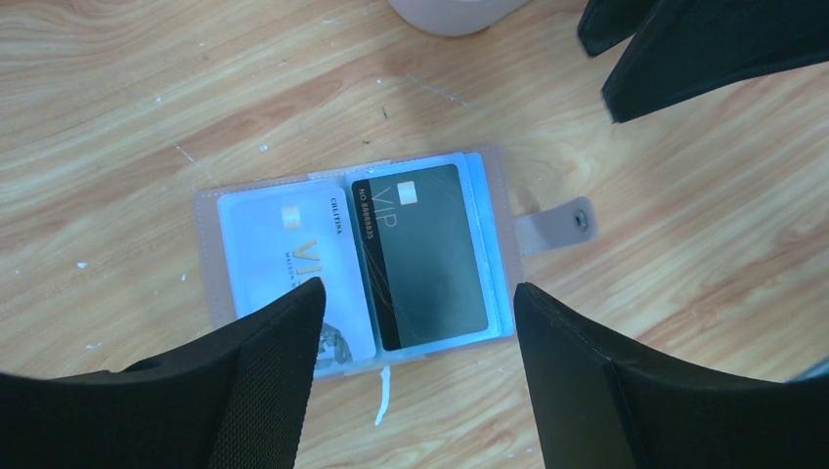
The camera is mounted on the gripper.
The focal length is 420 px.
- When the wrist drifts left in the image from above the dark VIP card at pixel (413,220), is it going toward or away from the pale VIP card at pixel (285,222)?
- Toward
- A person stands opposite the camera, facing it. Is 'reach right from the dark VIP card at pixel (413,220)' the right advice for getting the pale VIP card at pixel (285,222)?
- Yes
